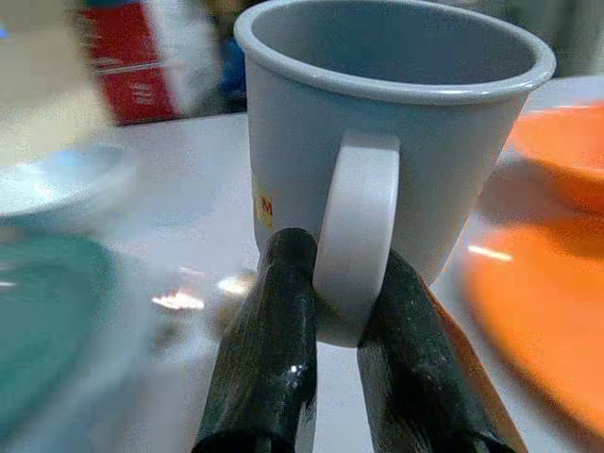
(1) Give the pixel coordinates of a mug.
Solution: (x=395, y=133)
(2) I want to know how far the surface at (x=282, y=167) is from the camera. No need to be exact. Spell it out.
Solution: eleven centimetres
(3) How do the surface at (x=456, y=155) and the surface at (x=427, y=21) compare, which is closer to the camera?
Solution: the surface at (x=456, y=155)
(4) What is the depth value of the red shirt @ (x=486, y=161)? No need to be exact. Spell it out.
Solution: red shirt not found
